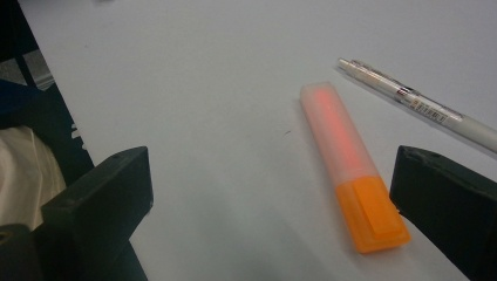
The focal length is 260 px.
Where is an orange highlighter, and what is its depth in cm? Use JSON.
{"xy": [353, 164], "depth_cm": 15.0}
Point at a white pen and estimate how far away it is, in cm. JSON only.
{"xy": [423, 105], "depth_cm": 18.0}
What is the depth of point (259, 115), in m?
0.192
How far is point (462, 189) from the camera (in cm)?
6.8
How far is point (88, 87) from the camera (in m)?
0.221
